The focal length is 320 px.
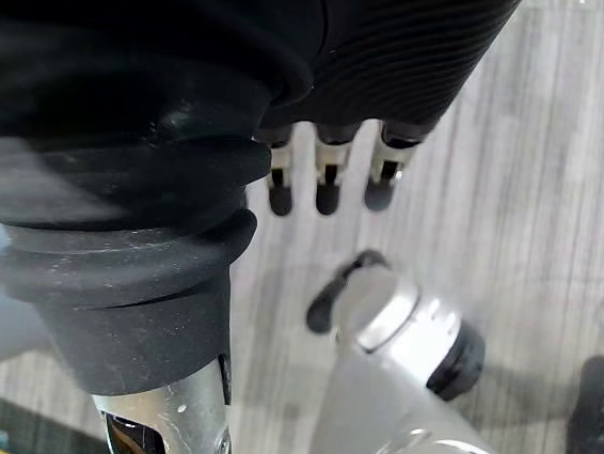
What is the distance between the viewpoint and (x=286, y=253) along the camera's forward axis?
1.985 feet

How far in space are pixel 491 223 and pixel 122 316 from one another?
62.9 centimetres

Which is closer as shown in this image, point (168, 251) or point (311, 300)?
point (168, 251)

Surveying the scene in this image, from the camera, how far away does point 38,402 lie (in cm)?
65.7

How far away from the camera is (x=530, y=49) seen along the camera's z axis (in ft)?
1.917

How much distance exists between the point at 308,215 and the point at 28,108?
562 mm

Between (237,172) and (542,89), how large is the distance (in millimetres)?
704

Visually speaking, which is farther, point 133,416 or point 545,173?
point 545,173

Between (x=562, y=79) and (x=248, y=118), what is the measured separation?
2.374 feet

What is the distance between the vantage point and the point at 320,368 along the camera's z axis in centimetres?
58.7

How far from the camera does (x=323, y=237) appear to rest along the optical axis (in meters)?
0.598

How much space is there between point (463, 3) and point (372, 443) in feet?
0.681

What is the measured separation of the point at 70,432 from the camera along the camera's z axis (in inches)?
25.19

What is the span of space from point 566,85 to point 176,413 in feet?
2.465

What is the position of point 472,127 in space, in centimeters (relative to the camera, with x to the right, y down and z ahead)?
(29.2, -17.0, 58.8)

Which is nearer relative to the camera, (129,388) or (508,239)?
(129,388)

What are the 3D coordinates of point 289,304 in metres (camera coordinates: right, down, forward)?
(-0.023, 0.147, 0.599)

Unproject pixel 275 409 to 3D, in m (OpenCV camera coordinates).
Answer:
(-0.050, 0.347, 0.593)

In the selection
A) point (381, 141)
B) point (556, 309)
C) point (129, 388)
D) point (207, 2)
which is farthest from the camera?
point (556, 309)

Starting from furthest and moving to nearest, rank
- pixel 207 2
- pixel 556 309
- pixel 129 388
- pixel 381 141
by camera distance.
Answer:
pixel 556 309 > pixel 381 141 > pixel 129 388 > pixel 207 2

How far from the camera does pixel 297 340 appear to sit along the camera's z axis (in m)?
0.594

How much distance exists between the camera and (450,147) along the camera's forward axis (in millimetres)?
590

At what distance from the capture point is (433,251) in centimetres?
58.2
